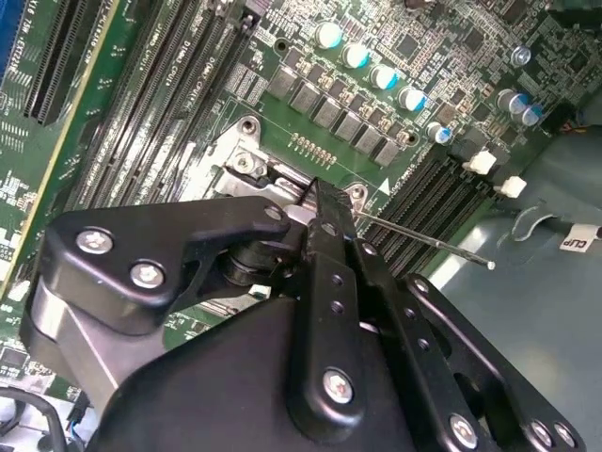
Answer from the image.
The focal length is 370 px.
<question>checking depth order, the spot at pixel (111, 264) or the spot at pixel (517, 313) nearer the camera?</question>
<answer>the spot at pixel (111, 264)</answer>
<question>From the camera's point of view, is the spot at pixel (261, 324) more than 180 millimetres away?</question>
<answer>no</answer>
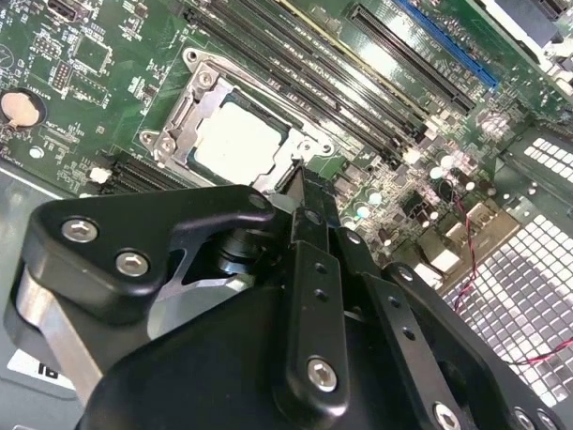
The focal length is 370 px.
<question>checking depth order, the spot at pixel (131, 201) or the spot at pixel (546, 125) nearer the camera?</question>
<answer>the spot at pixel (131, 201)</answer>
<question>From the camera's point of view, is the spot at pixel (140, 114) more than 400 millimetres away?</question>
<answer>no</answer>
